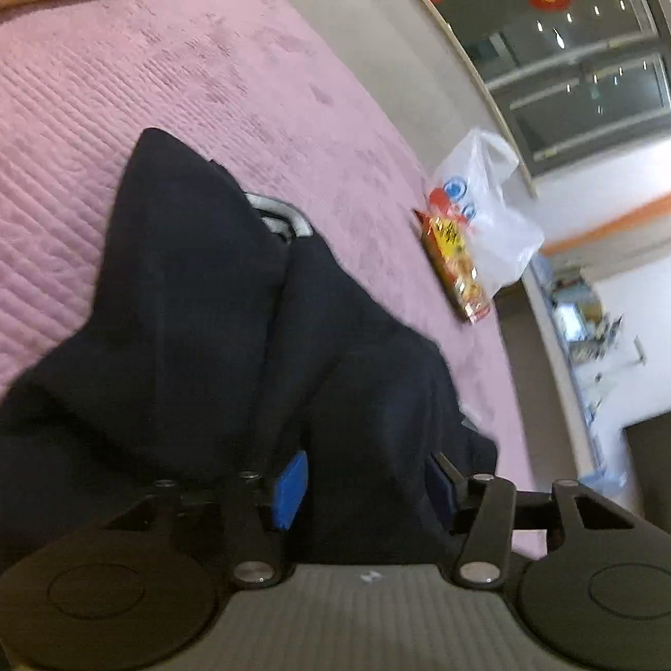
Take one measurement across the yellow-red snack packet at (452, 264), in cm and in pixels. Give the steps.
Physical span ≈ 23.2 cm
Opposite edges: (433, 214), (475, 321)
Apparent span = √((475 − 433)² + (321 − 214)²) = 115 px
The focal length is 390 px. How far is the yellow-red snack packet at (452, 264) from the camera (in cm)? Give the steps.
Distance from the camera = focal length × physical span ÷ apparent span = 390 × 23.2 ÷ 115 = 78.7 cm
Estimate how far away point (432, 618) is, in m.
0.051
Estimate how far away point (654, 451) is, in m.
1.585
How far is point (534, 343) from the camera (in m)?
2.441
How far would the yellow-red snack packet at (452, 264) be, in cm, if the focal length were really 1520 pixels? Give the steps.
Distance from the camera = focal length × physical span ÷ apparent span = 1520 × 23.2 ÷ 115 = 306.6 cm
